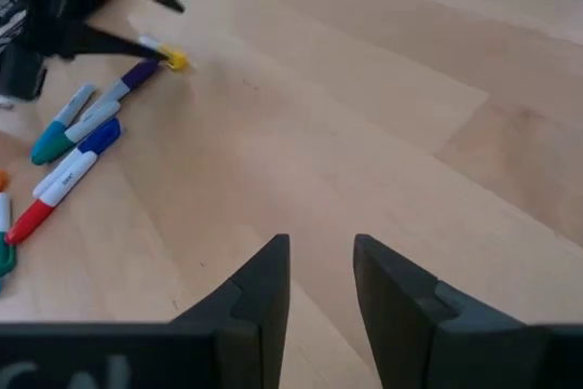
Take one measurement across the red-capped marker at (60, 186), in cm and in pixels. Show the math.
True size ≈ 8.6 cm
Edges: (9, 243), (92, 152)
Apparent size = √((92 - 9)² + (243 - 152)²) = 123 px
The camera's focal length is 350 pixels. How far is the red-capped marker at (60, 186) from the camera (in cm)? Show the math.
Depth = focal length × true size / apparent size = 350 × 8.6 / 123 = 24.5 cm
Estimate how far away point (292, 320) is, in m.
0.16
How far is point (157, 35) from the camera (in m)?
0.35
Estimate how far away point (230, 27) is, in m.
0.31
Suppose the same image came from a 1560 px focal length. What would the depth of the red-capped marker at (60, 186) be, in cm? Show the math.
Depth = focal length × true size / apparent size = 1560 × 8.6 / 123 = 109.1 cm
